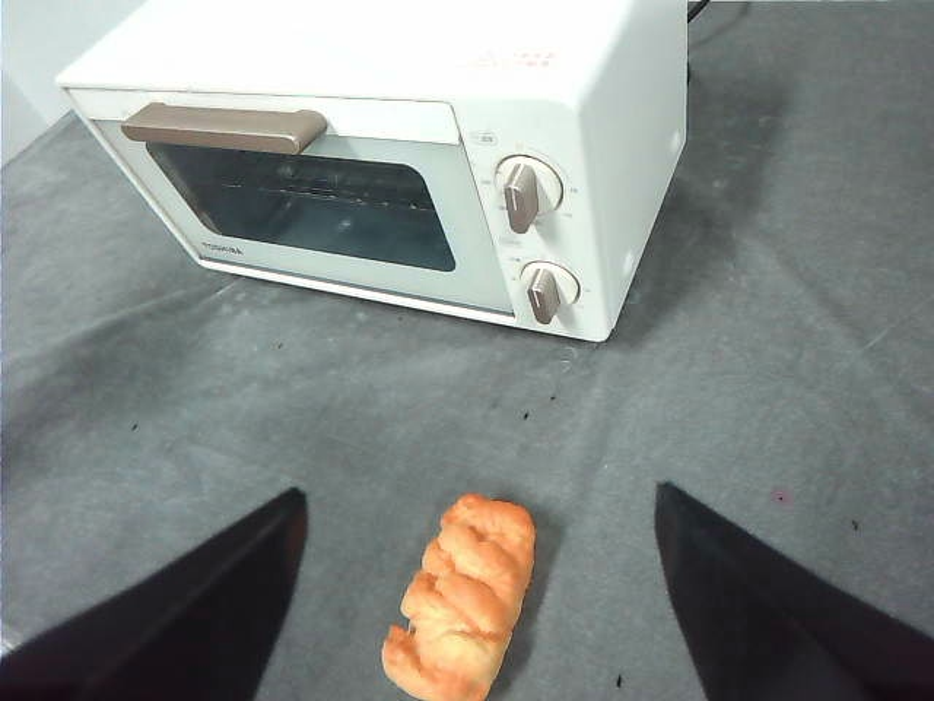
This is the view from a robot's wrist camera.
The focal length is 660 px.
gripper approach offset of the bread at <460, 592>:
0.162 m
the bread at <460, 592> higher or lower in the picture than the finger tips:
lower
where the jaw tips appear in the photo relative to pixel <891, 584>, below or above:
above
